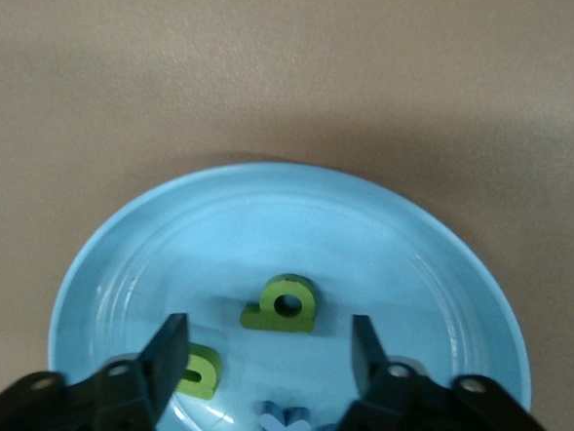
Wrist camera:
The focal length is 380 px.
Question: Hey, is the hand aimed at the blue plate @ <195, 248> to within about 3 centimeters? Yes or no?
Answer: No

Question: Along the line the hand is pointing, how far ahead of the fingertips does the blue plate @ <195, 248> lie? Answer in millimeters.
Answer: 8 millimeters

